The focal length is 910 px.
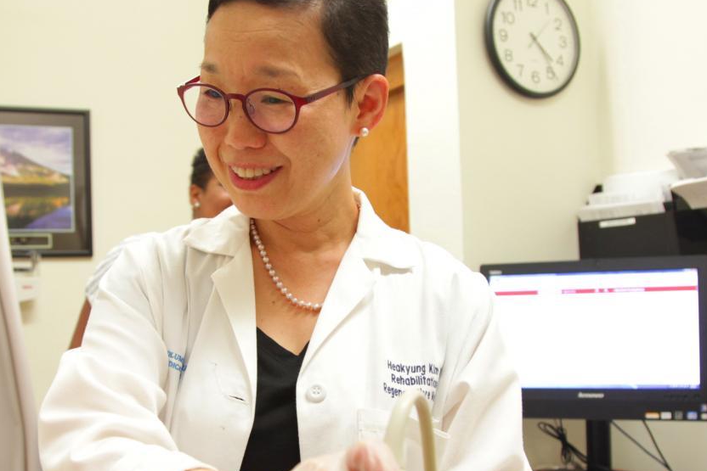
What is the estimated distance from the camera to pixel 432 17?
2881mm

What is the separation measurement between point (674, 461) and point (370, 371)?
1733 mm

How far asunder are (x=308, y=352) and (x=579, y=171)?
6.40 ft

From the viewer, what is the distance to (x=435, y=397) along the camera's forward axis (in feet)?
3.67

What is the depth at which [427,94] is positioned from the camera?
114 inches

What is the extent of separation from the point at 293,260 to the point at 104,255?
300cm

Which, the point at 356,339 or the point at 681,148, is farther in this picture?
the point at 681,148

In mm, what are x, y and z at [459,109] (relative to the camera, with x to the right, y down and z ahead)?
(310, -369, 2753)

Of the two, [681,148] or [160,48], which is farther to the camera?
[160,48]

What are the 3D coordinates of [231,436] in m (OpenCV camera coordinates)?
(-0.15, 0.24, 1.08)

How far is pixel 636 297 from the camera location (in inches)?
90.7

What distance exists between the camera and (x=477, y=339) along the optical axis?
1135 millimetres

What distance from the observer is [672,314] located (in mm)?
2266

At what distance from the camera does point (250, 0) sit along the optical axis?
1.11m

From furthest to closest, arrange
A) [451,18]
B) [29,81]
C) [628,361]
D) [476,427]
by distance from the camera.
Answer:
[29,81], [451,18], [628,361], [476,427]

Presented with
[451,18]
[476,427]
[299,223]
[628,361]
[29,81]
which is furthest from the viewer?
[29,81]

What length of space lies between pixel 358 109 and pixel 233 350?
354mm

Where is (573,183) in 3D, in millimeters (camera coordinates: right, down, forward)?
(677, -156, 2884)

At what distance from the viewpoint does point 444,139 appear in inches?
110

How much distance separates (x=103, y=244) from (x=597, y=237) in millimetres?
2326

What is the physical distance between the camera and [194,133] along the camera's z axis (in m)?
4.26

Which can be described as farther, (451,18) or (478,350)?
(451,18)

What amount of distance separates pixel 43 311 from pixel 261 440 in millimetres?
3104
